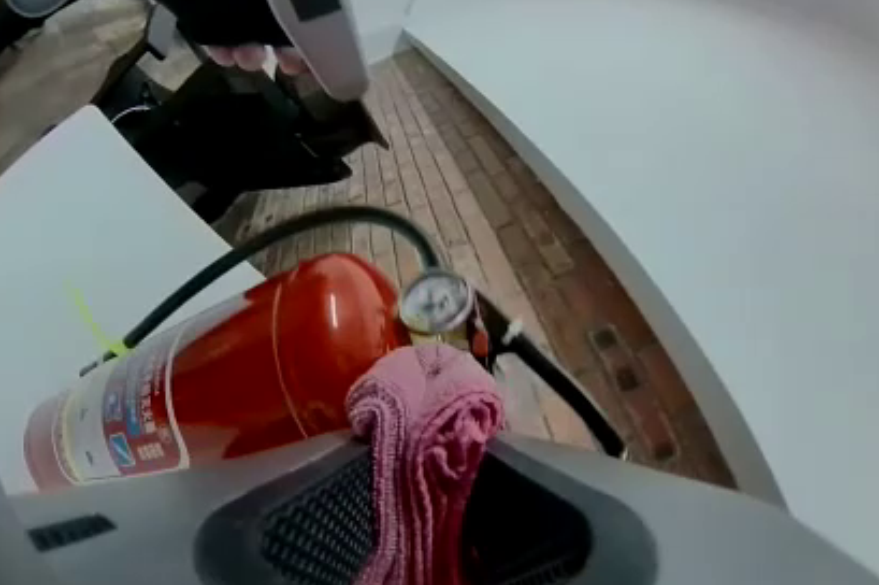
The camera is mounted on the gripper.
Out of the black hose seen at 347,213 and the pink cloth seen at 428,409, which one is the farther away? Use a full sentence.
For the black hose seen at 347,213 versus the pink cloth seen at 428,409, the deeper object is the black hose.
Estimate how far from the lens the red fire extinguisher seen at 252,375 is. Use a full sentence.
The distance from the camera to the red fire extinguisher seen at 252,375 is 13.9 centimetres.
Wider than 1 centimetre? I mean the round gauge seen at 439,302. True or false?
true
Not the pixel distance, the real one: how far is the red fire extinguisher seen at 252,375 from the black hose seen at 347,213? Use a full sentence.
Taking depth into account, the red fire extinguisher seen at 252,375 and the black hose seen at 347,213 are 14.4 centimetres apart.
